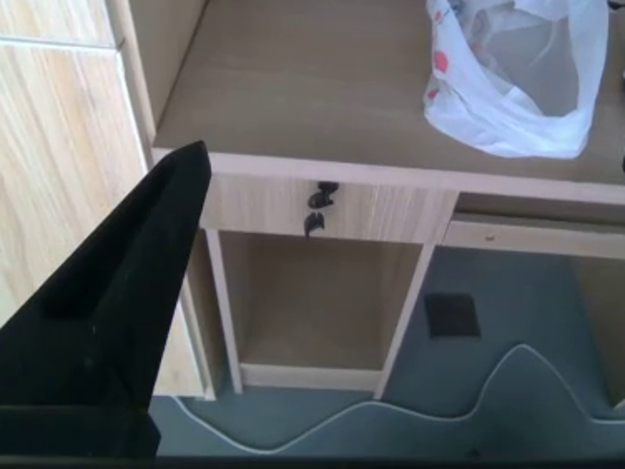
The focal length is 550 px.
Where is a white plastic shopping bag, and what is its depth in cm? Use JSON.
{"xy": [514, 37], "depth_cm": 64.6}
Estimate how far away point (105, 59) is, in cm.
42.9
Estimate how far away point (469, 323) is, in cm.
109.8
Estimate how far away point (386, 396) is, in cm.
99.6
